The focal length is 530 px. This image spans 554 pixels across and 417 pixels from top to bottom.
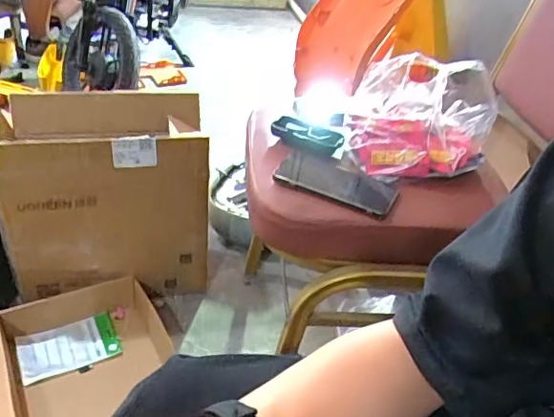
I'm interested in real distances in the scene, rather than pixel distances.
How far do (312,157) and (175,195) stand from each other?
1.215 feet

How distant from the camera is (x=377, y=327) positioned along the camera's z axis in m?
0.431

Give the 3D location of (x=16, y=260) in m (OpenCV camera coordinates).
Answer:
(-0.510, 0.102, 1.047)

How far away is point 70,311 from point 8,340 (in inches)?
5.39

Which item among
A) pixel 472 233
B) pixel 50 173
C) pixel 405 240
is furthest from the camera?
pixel 50 173

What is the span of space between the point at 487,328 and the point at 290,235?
0.370 m

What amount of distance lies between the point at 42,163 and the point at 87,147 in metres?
0.083

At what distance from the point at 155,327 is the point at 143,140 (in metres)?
0.421

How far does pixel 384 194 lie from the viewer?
2.433 feet

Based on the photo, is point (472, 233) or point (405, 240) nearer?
point (472, 233)

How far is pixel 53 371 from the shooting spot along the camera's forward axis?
1.026 m

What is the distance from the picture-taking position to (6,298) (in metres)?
1.075

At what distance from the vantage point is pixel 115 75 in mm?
2020

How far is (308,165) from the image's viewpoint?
0.793 m

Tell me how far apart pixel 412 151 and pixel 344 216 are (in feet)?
0.492

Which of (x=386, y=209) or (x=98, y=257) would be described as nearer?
(x=386, y=209)

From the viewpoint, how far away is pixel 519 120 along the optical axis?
113.7 centimetres

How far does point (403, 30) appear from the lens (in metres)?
1.672

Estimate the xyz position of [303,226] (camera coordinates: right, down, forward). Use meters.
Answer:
(0.034, 0.023, 0.697)

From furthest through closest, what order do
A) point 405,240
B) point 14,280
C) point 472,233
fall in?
point 14,280, point 405,240, point 472,233

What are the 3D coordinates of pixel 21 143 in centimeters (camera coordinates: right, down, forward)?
(-44.1, -11.1, 92.2)

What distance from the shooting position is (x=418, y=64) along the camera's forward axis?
0.811 m

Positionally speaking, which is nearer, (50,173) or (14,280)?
(50,173)
